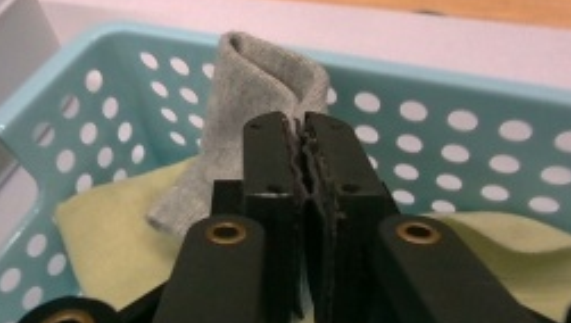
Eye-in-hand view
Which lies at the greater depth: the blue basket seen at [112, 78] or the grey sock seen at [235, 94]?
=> The blue basket.
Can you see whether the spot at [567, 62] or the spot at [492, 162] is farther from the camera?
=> The spot at [567, 62].
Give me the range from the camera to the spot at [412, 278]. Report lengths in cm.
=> 6.3 centimeters.
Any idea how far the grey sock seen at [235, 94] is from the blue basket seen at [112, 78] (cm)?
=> 7.7 centimeters.
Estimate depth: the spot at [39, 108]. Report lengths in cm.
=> 17.3 centimeters.
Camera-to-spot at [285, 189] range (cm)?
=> 8.0 centimeters.
